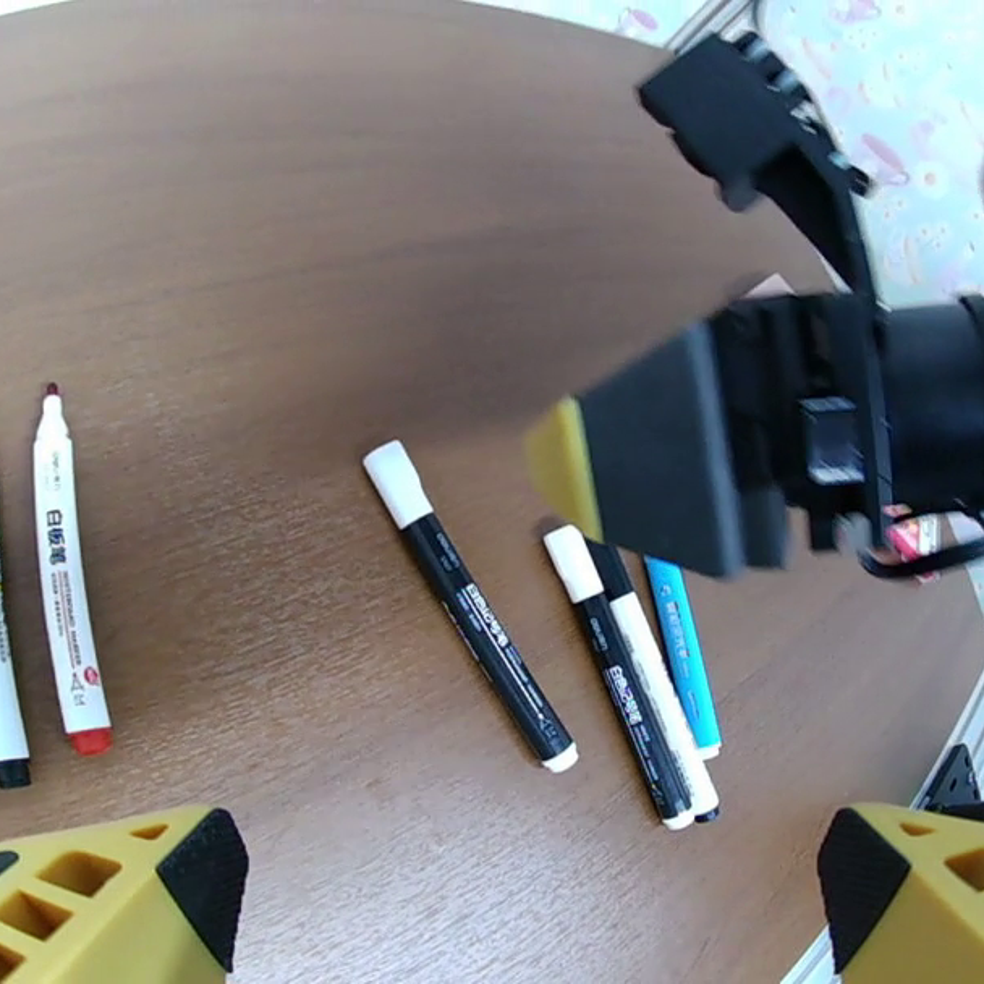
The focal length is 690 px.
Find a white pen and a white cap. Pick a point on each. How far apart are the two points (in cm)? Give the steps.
White pen: pixel (80, 691), depth ≈ 16.9 cm
White cap: pixel (390, 470), depth ≈ 25.7 cm
Difference in the image plane ≈ 11.2 cm
Depth difference = 25.7 − 16.9 = 8.8 cm
Distance = √(difference in the image plane² + depth difference²) = √(11.2² + 8.8²) = 14.2 cm
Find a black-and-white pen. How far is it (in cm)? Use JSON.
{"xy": [610, 664], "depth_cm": 28.5}
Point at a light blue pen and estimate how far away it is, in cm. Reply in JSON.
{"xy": [678, 630], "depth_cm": 31.1}
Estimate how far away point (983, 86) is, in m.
0.443
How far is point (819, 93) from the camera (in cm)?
57.4
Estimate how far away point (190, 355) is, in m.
0.239
